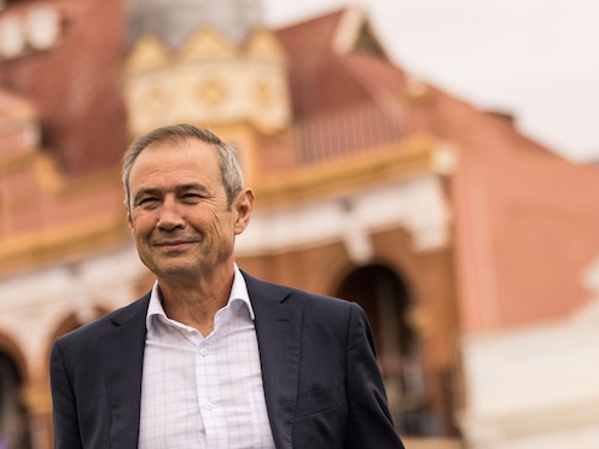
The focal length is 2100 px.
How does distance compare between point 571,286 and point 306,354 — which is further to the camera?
point 571,286

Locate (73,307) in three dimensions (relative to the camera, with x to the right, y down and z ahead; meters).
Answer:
(-3.39, 1.24, 31.40)

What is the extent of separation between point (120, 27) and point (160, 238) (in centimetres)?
2909

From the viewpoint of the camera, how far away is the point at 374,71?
31.3 metres

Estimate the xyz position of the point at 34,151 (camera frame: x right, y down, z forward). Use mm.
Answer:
(-4072, -1122, 32241)

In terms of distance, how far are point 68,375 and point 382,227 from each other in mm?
23867

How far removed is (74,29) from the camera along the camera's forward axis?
33.8 meters

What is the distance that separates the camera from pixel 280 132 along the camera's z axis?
2985 centimetres

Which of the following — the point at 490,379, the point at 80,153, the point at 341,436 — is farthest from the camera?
the point at 80,153

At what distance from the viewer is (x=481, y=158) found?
28.8 m

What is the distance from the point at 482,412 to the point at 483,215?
2.79 meters

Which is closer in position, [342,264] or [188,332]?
[188,332]

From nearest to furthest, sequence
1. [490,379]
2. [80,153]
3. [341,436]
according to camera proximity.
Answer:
[341,436], [490,379], [80,153]

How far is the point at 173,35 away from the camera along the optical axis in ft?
98.3

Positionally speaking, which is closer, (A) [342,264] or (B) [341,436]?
(B) [341,436]

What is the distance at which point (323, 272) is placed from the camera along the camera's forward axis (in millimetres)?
28831

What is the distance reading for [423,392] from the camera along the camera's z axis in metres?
27.5

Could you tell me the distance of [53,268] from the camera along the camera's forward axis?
3185 cm

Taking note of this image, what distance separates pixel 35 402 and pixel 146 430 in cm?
2697

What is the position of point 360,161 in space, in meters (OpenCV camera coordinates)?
(0.83, -0.86, 28.59)

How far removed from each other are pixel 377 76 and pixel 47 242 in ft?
18.4

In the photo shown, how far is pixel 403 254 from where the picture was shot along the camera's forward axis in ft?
92.0

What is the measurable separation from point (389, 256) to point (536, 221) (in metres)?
2.26
